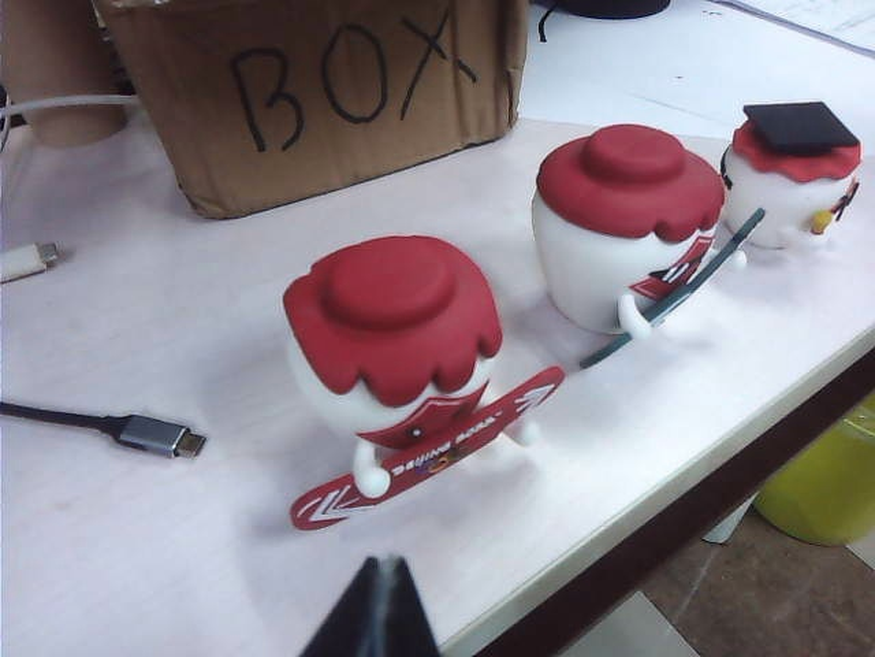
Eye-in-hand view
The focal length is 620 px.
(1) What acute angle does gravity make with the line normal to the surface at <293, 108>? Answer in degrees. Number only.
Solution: 90
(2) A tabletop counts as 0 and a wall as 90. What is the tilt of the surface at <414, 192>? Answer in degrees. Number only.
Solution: 0
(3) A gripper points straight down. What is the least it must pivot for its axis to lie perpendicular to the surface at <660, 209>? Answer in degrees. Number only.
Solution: 32
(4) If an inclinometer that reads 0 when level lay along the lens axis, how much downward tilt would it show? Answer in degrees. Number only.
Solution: 45
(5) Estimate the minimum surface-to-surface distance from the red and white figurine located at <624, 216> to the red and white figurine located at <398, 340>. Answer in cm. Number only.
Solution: 3.6
